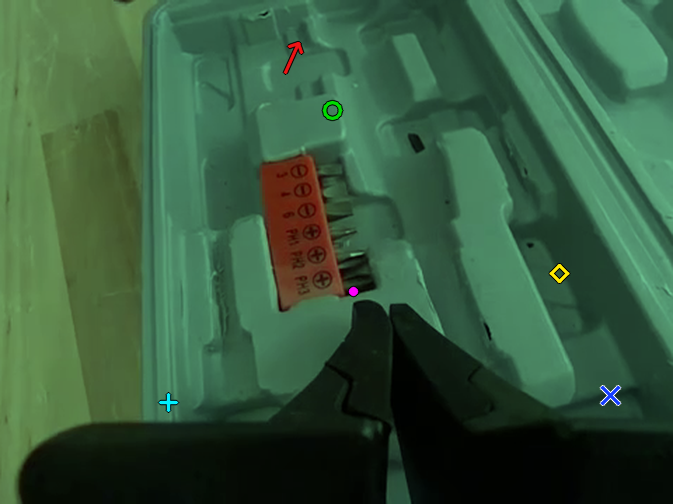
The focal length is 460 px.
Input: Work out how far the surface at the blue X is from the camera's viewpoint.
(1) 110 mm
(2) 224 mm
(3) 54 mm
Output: (1)
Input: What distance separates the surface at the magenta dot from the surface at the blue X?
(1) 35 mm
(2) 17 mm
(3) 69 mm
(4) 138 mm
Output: (3)
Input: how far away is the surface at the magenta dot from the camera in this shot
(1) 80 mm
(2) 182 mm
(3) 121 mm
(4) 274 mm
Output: (3)
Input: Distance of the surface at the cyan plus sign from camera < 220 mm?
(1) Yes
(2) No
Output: (1)
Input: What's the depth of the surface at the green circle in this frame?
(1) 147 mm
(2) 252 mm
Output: (1)
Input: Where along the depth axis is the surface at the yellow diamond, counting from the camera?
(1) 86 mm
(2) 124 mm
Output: (2)
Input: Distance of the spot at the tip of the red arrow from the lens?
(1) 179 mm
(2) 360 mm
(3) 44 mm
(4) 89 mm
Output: (1)
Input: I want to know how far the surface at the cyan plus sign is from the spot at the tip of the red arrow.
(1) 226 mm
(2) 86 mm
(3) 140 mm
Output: (3)
